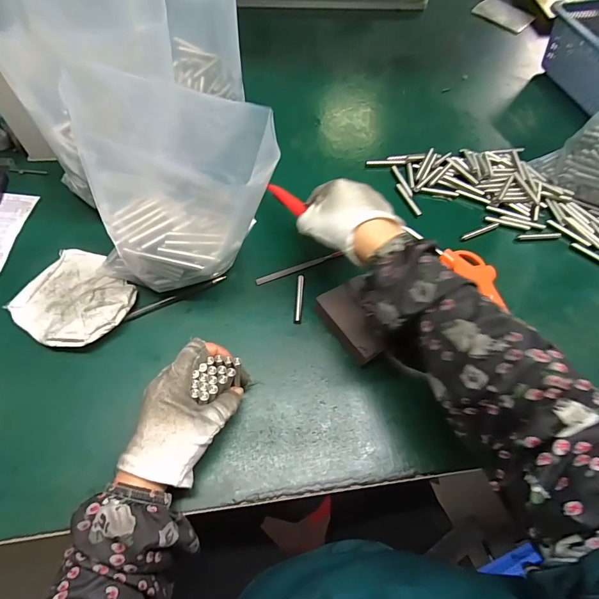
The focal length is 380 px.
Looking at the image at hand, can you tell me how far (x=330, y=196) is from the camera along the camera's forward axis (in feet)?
1.13

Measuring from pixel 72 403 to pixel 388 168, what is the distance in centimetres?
48.0

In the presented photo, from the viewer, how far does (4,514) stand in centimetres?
30.3

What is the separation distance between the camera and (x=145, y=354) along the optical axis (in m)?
0.38

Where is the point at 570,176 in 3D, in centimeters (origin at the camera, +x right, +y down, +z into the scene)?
(37.5, -17.1, 51.9)

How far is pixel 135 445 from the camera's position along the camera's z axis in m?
0.28

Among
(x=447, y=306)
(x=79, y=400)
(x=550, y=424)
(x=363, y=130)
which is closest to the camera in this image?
(x=550, y=424)

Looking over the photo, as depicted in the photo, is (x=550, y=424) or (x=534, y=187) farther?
(x=534, y=187)

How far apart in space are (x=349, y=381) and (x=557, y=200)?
402 mm

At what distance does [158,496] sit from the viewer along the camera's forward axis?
0.911 ft

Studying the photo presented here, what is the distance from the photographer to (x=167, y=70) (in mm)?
364

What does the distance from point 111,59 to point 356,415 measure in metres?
0.41

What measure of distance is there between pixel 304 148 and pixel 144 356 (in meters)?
0.37

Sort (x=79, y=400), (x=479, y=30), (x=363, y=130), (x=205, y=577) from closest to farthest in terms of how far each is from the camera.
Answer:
(x=79, y=400) < (x=205, y=577) < (x=363, y=130) < (x=479, y=30)

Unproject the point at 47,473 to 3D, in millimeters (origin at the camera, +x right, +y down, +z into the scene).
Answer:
(-217, 150, 323)

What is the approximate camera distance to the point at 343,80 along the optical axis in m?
0.68

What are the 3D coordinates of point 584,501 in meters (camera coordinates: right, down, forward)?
(0.148, 0.105, 0.195)

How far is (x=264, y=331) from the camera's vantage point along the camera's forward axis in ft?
1.30

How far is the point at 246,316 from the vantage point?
0.40m

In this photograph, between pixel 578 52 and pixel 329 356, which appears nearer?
pixel 329 356

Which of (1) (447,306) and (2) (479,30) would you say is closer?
(1) (447,306)

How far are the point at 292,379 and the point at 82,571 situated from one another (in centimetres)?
21.1

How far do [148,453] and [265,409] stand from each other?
11.2 centimetres
